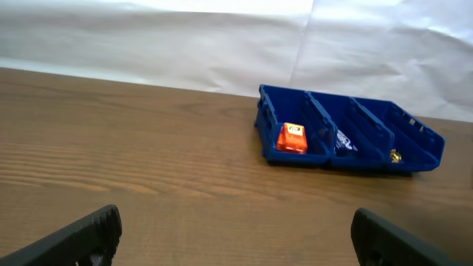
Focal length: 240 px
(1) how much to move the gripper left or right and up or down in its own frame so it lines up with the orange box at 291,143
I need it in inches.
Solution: It's 3.1 inches right and 4.4 inches down.
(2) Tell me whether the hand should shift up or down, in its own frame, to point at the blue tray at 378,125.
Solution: Shift down.
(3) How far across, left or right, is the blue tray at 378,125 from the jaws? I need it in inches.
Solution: That's 8.9 inches right.
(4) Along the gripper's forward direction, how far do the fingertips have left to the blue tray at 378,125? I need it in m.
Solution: Around 0.305 meters forward.
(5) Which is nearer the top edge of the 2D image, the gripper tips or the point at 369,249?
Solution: The gripper tips are nearer the top of the 2D image than the point at 369,249.
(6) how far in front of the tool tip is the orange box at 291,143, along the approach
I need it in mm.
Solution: 272 millimeters ahead.
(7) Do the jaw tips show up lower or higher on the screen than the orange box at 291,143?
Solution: In the image, the jaw tips appear lower than the orange box at 291,143.
